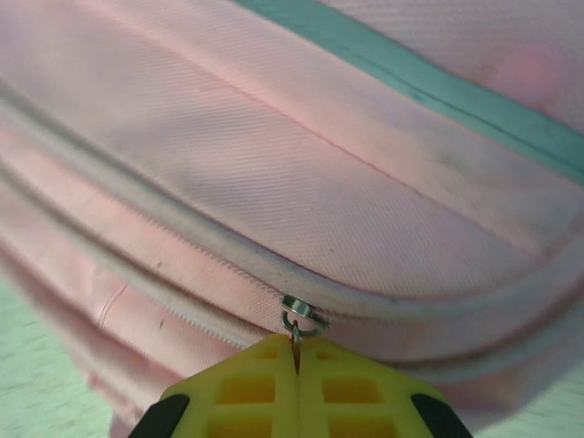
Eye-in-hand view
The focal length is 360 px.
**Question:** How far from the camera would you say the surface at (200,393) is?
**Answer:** 0.064 m.

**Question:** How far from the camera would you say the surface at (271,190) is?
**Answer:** 0.091 m.

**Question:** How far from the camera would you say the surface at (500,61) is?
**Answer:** 0.073 m.

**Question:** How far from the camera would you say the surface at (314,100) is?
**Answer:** 0.083 m.

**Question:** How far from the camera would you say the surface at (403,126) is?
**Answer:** 0.079 m.

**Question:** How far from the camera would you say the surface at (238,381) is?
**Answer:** 0.071 m.

